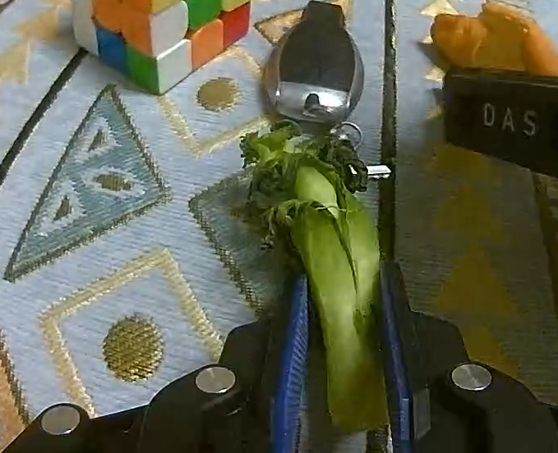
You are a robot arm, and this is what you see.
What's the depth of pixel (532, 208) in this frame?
16.9cm from the camera.
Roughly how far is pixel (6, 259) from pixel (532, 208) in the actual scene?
Straight line: 17.9cm.
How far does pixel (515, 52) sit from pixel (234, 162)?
Just about 11.9cm.
